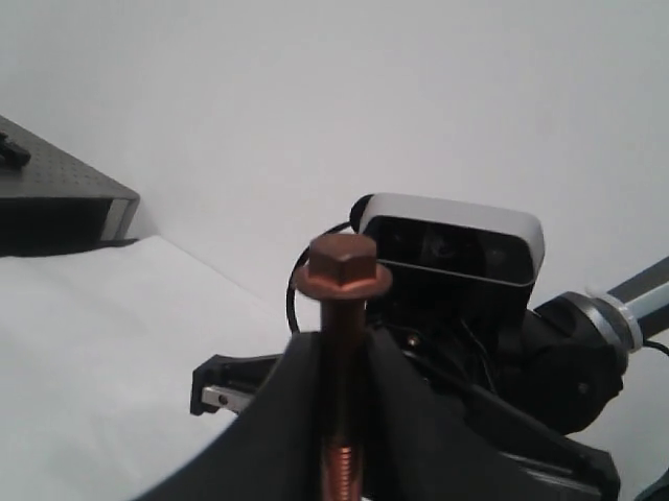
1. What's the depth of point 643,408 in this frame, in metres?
0.688
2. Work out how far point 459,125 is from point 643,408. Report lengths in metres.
0.449
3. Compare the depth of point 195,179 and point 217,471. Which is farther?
point 195,179
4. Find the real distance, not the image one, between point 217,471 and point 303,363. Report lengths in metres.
0.033
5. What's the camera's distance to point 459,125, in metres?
0.719
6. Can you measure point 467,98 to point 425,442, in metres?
0.695
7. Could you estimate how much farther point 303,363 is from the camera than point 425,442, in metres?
0.024
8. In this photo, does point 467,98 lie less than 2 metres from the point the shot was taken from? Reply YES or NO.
YES
